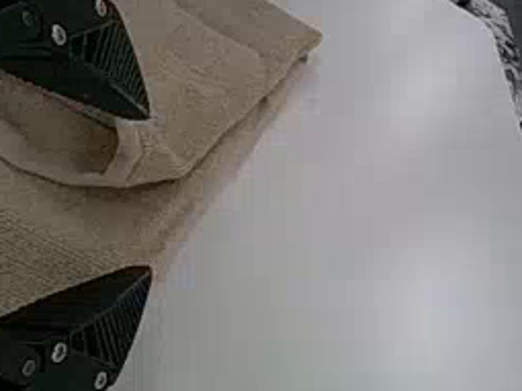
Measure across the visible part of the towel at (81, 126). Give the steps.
Physical size ≈ 13.8 cm
Edges: (6, 73), (200, 211)
Apparent size = √((200 − 6)² + (211 − 73)²) = 238 px
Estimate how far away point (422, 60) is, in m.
0.552
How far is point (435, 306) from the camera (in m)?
0.313
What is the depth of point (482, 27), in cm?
73.4
